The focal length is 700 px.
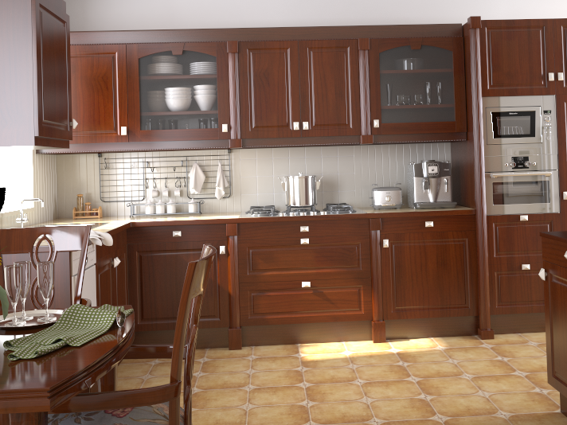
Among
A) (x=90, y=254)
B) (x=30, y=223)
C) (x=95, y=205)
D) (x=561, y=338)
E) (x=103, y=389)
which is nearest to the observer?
(x=103, y=389)

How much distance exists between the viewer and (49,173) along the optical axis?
4812 millimetres

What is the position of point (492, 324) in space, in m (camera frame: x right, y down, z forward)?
(1.34, 0.71, 4.55)

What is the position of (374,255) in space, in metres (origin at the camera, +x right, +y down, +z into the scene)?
(0.58, 0.27, 4.45)

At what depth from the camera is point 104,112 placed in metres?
4.50

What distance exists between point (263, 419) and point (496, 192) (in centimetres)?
217

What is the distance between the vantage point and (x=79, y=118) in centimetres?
450

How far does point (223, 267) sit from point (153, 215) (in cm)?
79

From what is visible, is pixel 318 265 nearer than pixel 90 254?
No

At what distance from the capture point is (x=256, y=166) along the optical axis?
5.01 meters

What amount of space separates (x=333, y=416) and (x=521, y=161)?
217 centimetres

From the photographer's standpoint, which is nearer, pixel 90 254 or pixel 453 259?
pixel 90 254

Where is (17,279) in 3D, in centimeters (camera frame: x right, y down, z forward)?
(-66, 16, 180)

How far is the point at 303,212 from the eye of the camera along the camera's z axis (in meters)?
4.46

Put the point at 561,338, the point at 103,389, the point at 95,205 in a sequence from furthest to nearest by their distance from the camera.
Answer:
1. the point at 95,205
2. the point at 561,338
3. the point at 103,389

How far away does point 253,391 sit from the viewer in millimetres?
3645

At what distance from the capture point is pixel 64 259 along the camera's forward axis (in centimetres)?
319

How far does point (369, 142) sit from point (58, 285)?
7.11ft

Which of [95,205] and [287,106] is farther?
[95,205]

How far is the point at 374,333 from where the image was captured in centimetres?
447

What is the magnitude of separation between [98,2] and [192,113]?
1.17 m

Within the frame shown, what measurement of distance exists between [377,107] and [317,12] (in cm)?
93

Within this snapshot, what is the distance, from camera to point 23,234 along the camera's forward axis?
2581 mm
